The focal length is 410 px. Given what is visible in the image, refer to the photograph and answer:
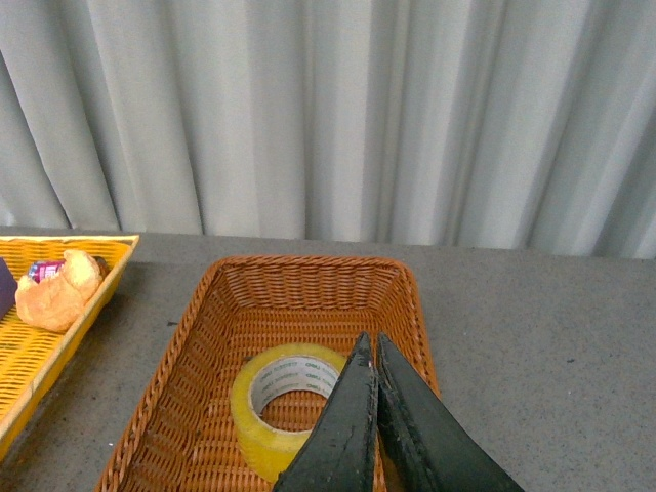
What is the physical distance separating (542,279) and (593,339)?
0.408ft

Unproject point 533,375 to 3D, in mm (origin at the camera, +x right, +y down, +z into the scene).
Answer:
(221, 135, 438)

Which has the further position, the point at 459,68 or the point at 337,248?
the point at 337,248

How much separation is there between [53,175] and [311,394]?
0.522m

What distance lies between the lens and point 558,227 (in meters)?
0.664

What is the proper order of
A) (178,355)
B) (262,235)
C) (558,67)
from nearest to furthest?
(178,355), (558,67), (262,235)

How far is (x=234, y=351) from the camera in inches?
17.66

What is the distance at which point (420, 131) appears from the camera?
1.954 ft

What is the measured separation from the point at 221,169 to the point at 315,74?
0.656ft

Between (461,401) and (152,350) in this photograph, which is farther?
(152,350)

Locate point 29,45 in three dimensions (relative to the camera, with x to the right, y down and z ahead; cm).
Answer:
(-38.0, -26.1, 51.4)

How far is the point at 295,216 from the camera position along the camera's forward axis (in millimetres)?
665

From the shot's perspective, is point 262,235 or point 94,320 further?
point 262,235

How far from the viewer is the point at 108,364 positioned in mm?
447

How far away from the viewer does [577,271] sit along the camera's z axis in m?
0.611

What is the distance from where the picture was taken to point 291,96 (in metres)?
0.561

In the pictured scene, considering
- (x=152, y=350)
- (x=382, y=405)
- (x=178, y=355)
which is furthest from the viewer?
(x=152, y=350)

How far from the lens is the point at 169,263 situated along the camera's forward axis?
0.614 metres

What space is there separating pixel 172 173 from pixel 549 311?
22.32 inches

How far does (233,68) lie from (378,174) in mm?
260

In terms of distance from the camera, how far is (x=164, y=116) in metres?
0.566

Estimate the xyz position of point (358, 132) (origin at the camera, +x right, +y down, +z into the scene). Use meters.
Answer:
(0.043, -0.170, 0.586)

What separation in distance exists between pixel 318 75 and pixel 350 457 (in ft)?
1.881
